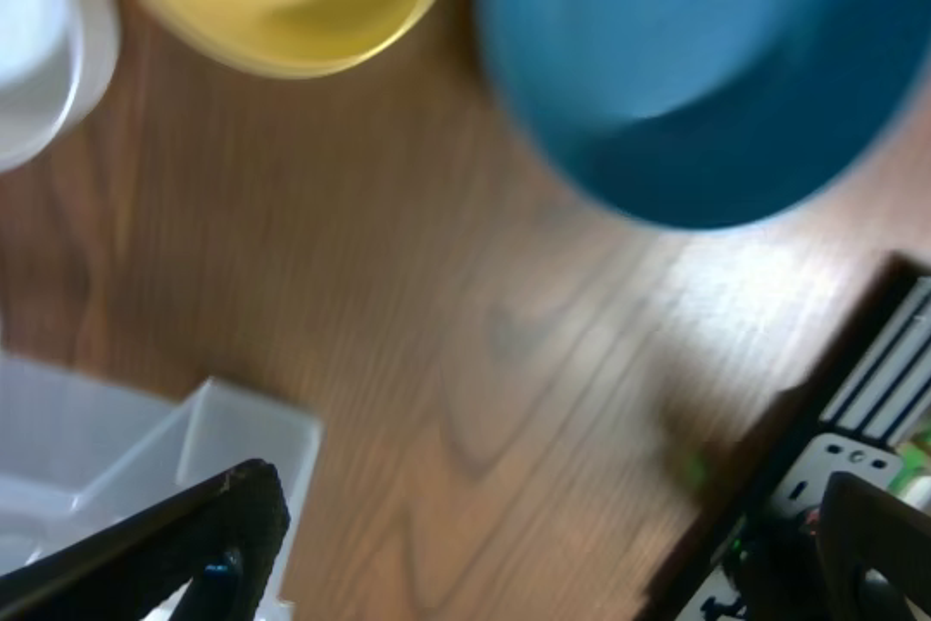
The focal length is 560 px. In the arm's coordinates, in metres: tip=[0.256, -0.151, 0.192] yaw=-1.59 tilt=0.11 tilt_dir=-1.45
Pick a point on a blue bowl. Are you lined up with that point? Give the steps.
Blue bowl: pixel (699, 104)
Spot straight below the gripper: (503, 214)
Offset right in the image: about 0.094 m
Offset up in the image: about 0.052 m
Image right, in the arm's axes = (cos(yaw), sin(yaw)) = (cos(-1.59), sin(-1.59)) = (-0.019, -1.000)
Image up, in the arm's axes = (-sin(yaw), cos(yaw)) = (1.000, -0.019)
Move = offset right * image right + offset up * image up = 0.094 * (-0.019, -1.000) + 0.052 * (1.000, -0.019) = (0.050, -0.095) m
Target = tip + move = (0.256, -0.151) + (0.050, -0.095) = (0.306, -0.246) m
Distance to move = sqrt(0.050^2 + (-0.095)^2) = 0.107 m
Lined up (within 0.02 m)? 0.107 >= 0.02, so no
